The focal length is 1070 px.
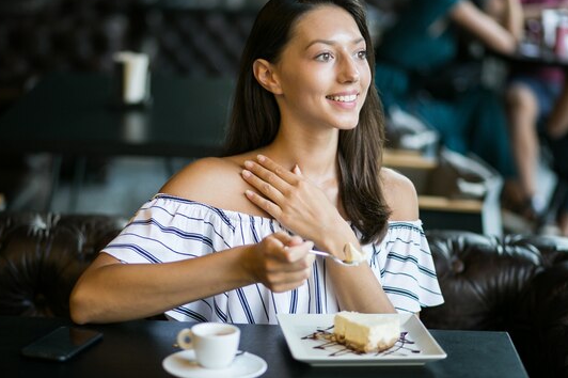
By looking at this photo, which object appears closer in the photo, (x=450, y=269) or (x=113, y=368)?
(x=113, y=368)

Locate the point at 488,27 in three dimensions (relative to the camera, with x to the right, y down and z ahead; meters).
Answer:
(0.95, -0.76, 5.01)

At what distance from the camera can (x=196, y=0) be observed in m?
7.15

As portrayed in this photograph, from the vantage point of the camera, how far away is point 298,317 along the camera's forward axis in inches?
73.2

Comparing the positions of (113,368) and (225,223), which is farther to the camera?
(225,223)

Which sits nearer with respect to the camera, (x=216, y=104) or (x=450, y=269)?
(x=450, y=269)

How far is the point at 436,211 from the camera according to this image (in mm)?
3414

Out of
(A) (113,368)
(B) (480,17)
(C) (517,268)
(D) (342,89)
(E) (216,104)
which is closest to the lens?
(A) (113,368)

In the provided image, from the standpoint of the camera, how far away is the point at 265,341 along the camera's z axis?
180cm

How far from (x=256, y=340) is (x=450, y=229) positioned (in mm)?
1745

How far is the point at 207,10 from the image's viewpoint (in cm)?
690

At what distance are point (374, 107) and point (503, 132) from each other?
3.20m

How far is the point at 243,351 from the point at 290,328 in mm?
127

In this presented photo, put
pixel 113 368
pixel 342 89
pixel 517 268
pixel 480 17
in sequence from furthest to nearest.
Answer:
pixel 480 17
pixel 517 268
pixel 342 89
pixel 113 368

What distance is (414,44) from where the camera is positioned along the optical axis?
16.4 feet

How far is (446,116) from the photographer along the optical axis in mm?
5360

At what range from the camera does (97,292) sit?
1854 millimetres

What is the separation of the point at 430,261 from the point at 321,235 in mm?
348

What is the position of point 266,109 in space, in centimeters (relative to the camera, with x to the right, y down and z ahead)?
(-4, -17, 223)

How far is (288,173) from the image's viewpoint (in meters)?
2.10

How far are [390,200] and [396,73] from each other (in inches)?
115

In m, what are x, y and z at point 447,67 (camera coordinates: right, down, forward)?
(0.81, -0.60, 5.31)

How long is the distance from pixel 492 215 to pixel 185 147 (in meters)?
1.29
